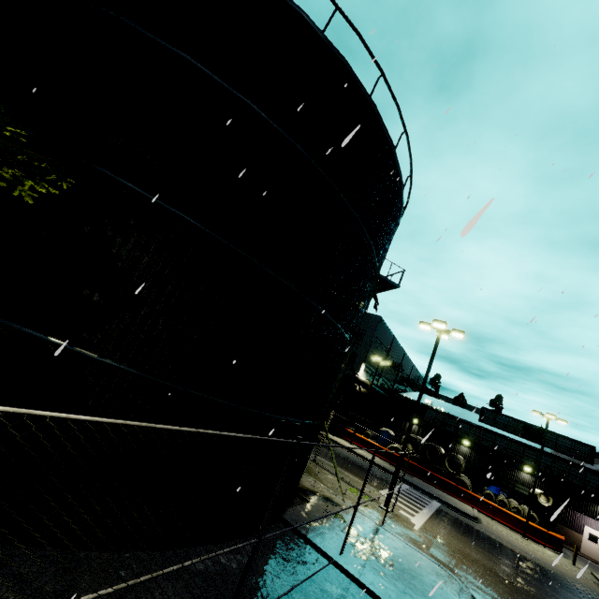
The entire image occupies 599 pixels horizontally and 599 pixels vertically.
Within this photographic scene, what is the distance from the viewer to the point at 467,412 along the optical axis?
146ft

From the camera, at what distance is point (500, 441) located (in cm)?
3438

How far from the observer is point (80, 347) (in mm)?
5262

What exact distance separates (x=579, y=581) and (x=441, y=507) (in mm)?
8150

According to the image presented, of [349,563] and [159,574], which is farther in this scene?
[349,563]

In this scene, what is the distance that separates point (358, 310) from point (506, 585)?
1342 centimetres

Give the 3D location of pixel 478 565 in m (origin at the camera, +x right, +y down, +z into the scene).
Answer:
(8.04, 11.94, 13.43)

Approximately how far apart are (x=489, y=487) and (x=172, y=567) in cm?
3616

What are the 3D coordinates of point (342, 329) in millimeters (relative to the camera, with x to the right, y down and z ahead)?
(1389, 992, 9766)

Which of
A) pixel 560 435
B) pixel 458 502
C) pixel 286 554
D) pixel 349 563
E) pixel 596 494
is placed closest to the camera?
pixel 286 554

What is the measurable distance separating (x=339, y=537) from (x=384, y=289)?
1277 centimetres

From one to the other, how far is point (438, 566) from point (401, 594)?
4.05 m

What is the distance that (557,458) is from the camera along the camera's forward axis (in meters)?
31.5

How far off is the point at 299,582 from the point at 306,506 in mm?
4053

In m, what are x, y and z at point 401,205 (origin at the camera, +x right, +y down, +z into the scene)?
(4.17, -3.86, 12.30)

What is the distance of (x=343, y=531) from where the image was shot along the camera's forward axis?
10.0 meters

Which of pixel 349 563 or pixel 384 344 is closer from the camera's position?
pixel 349 563

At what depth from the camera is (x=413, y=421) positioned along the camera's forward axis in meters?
16.0

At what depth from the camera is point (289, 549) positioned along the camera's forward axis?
7.86 metres

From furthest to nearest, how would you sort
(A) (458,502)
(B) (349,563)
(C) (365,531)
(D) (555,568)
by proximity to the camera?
1. (A) (458,502)
2. (D) (555,568)
3. (C) (365,531)
4. (B) (349,563)

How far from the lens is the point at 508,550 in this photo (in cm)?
1841

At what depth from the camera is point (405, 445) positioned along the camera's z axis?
51.6 ft

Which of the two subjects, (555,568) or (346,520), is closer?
(346,520)
